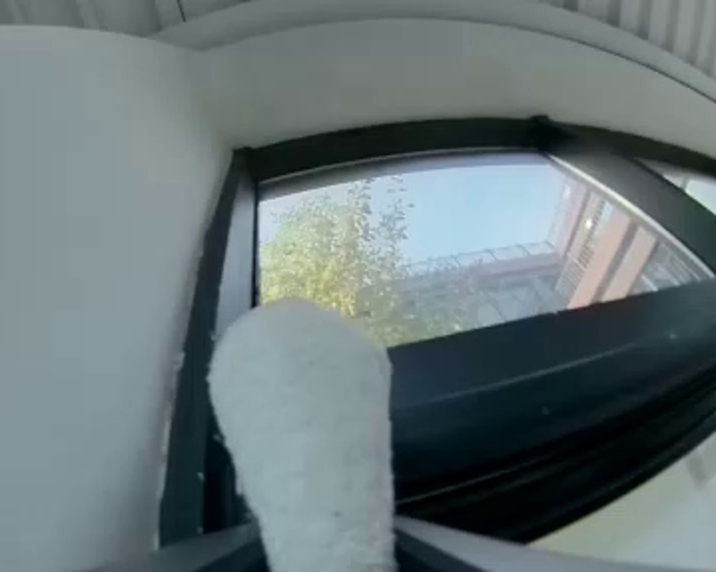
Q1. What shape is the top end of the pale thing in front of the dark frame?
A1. Its top end is rounded, like a smooth dome.

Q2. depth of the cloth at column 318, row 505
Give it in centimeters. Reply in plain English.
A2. The z-distance from the camera to the cloth at column 318, row 505 is 6.9 centimetres.

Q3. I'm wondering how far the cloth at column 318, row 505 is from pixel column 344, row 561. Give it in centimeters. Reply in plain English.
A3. From pixel column 344, row 561 to the cloth at column 318, row 505 it is 1.8 centimetres.

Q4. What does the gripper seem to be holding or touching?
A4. A fuzzy white cloth

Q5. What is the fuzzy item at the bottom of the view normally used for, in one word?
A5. Cleaning

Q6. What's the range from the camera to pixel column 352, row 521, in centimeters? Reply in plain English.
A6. The z-distance from the camera to pixel column 352, row 521 is 6.8 centimetres.

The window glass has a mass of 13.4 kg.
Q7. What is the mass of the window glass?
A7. The window glass has a mass of 13.4 kg.

